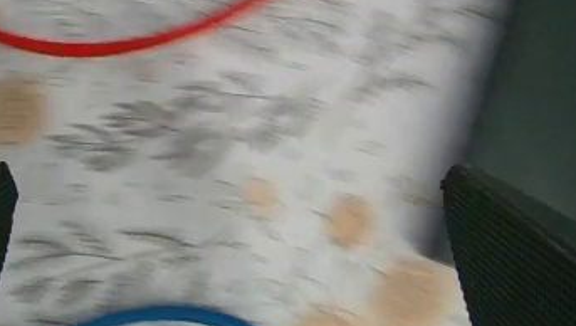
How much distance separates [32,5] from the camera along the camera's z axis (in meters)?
0.285

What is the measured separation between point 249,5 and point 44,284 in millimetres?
138

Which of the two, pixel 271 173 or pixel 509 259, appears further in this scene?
pixel 271 173

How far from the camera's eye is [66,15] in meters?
0.287

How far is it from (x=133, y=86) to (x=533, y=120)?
159mm

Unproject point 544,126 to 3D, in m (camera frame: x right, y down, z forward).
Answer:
(0.100, -0.015, 0.288)

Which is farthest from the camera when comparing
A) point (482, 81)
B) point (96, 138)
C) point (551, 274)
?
point (482, 81)

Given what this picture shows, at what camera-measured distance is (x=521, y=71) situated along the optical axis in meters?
0.289

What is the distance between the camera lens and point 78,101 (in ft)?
0.938

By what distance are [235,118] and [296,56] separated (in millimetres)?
36

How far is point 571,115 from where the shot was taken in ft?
0.950

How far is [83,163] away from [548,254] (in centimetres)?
21.7

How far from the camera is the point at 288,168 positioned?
0.973 ft

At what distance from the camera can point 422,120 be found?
12.04 inches

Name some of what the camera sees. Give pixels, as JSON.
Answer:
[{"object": "red cable", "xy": [91, 47]}]

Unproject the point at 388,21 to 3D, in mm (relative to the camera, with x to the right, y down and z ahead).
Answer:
(43, -61, 306)

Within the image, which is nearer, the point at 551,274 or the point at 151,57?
the point at 551,274

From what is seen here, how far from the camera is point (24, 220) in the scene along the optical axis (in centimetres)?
28.1
